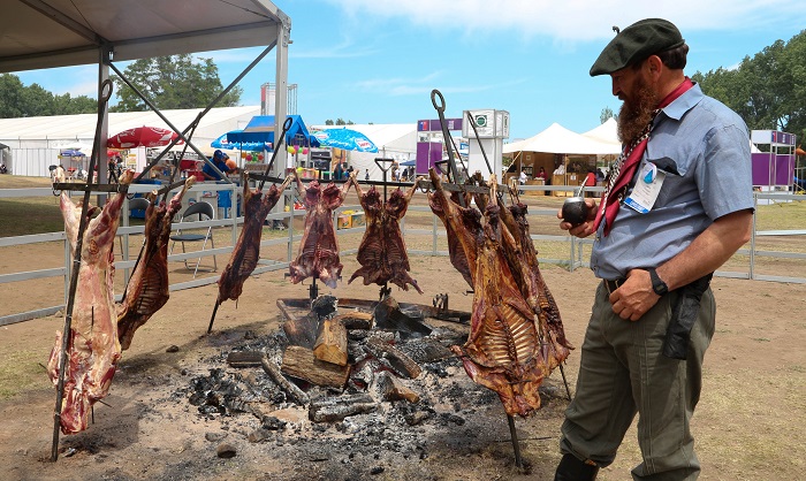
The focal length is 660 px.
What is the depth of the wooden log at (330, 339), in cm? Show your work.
Edge pixels: (334, 317), (334, 365)
Physical span ≈ 35.9 cm
Span in pixels = 365 − 317 = 48 px
Depth = focal length × physical span ÷ span in pixels = 660 × 35.9 ÷ 48 = 493.6 cm
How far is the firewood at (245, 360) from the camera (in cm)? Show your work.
Edge pixels: (226, 358), (264, 357)
Physical span ≈ 31.6 cm
Span in pixels = √((264 − 226)² + (358 − 357)²) = 38 px
Depth = focal length × physical span ÷ span in pixels = 660 × 31.6 ÷ 38 = 548.8 cm
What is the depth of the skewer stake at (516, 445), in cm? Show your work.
Edge pixels: (509, 415), (520, 469)
Physical span ≈ 32.6 cm
Span in pixels = √((520 − 509)² + (469 − 415)²) = 55 px
Depth = focal length × physical span ÷ span in pixels = 660 × 32.6 ÷ 55 = 391.2 cm
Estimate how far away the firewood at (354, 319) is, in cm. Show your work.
Edge pixels: (335, 317), (373, 318)
Physical span ≈ 35.9 cm
Span in pixels = √((373 − 335)² + (318 − 317)²) = 38 px
Depth = focal length × physical span ÷ span in pixels = 660 × 35.9 ÷ 38 = 623.5 cm
